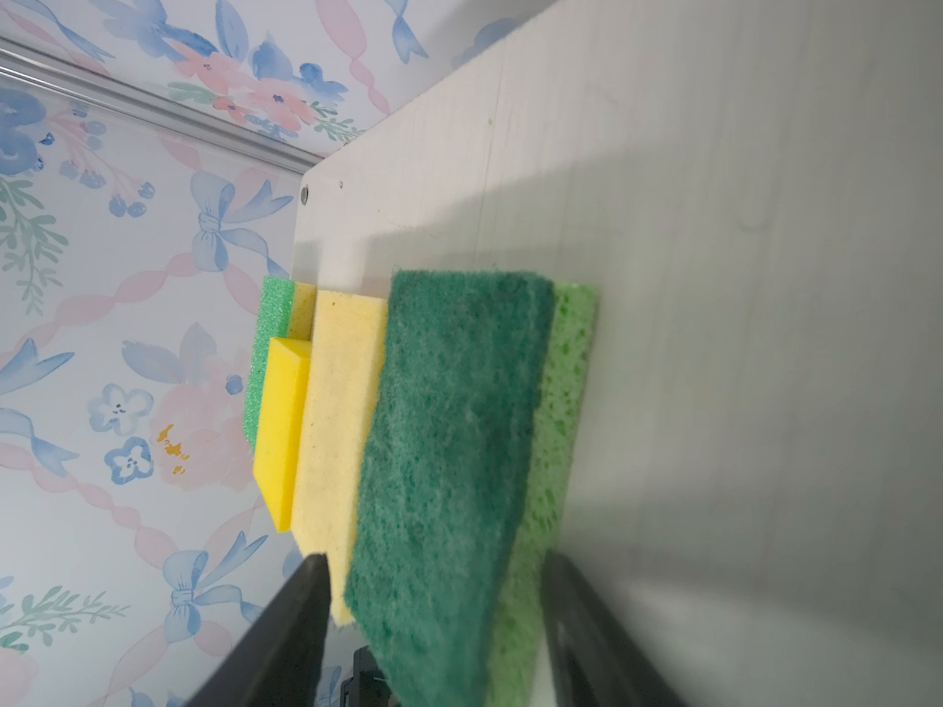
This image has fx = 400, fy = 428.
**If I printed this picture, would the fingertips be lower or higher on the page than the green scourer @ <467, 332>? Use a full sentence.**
In the picture, the fingertips appear lower than the green scourer @ <467, 332>.

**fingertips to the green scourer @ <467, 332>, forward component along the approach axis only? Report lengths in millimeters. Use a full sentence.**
The approach depth from the fingertips to the green scourer @ <467, 332> is about 34mm.

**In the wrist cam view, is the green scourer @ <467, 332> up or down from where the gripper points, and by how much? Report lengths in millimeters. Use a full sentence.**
In the tool frame, the up-or-down offset from the tool line to the green scourer @ <467, 332> is 43mm up.

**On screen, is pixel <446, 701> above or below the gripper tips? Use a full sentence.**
Pixel <446, 701> appears below the gripper tips in the picture.

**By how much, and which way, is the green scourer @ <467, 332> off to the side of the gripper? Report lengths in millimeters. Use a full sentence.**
The lateral move that lines the hand up with the green scourer @ <467, 332> is 10mm right.

